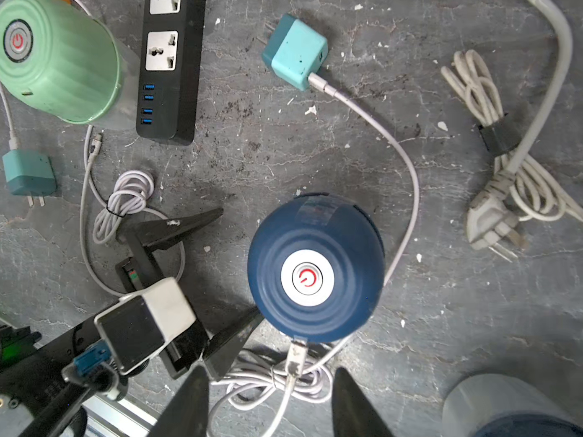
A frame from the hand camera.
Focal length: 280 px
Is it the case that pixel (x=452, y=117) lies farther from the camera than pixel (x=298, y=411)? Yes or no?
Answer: no
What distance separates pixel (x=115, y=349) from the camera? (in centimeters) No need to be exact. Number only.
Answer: 15
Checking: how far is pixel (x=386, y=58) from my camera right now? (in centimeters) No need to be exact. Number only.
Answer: 25
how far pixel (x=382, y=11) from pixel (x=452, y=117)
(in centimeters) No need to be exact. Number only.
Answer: 10
